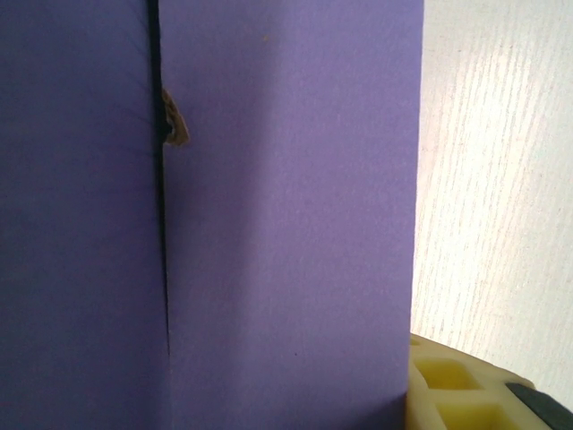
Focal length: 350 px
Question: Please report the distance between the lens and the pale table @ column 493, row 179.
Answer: 15.5 centimetres

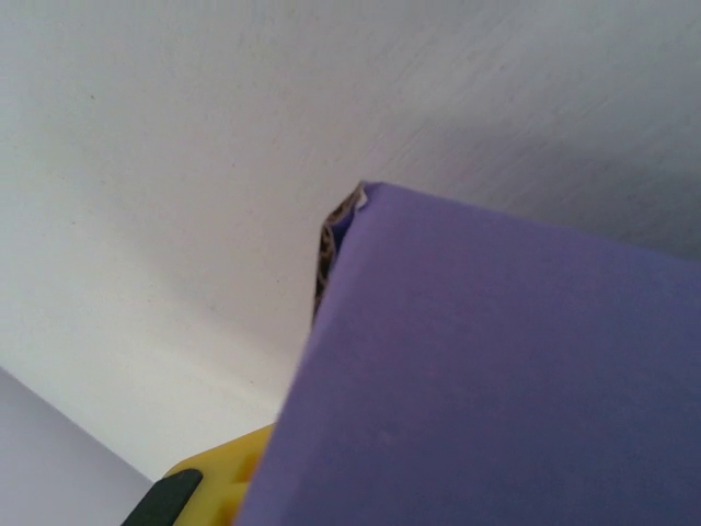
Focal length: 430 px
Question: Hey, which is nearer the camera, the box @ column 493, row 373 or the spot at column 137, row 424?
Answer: the box @ column 493, row 373

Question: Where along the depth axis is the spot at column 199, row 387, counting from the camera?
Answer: 18.2 centimetres

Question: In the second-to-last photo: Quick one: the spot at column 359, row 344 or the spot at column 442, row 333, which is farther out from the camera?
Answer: the spot at column 442, row 333

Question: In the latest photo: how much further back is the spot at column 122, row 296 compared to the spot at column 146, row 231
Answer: 3.7 centimetres

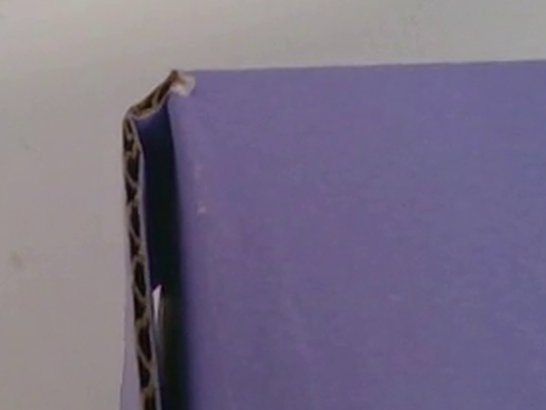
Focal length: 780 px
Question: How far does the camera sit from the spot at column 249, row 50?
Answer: 21.5 centimetres

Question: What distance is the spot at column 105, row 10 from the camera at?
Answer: 20.4 centimetres

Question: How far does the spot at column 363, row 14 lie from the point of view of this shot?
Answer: 23.8 centimetres

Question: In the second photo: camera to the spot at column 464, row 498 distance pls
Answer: 4.6 centimetres

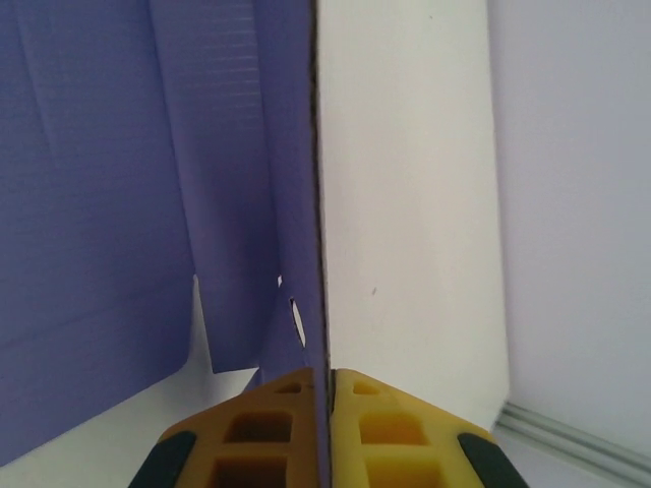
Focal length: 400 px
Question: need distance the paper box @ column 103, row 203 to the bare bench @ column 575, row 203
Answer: 43.8 centimetres

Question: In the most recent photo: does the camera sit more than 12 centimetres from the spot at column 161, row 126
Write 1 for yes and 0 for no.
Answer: 1

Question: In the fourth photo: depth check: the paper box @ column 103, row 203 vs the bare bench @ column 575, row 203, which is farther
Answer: the bare bench

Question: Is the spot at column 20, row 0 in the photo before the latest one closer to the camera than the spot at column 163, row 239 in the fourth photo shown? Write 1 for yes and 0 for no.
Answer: 0

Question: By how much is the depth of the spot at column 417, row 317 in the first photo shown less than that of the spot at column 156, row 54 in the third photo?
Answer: 4.1 centimetres

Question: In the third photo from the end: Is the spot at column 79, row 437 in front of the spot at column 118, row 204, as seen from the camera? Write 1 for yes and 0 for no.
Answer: 0

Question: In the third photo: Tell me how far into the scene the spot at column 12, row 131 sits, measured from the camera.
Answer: 17.7 centimetres

